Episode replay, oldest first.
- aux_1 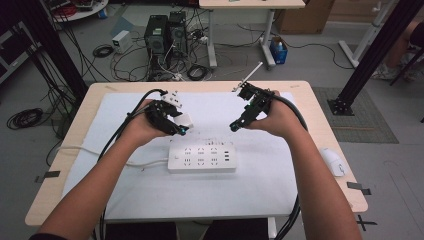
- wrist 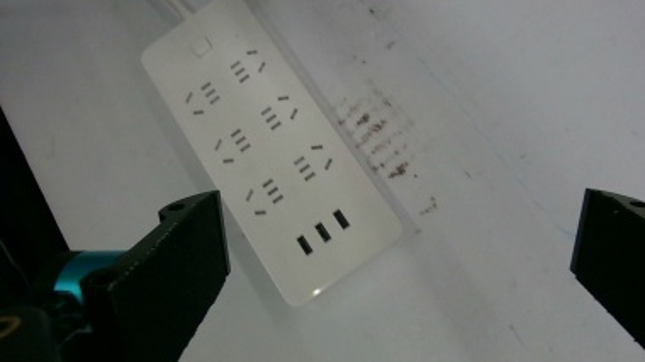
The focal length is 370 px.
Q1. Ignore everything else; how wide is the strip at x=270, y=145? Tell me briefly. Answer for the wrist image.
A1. 0.084 m

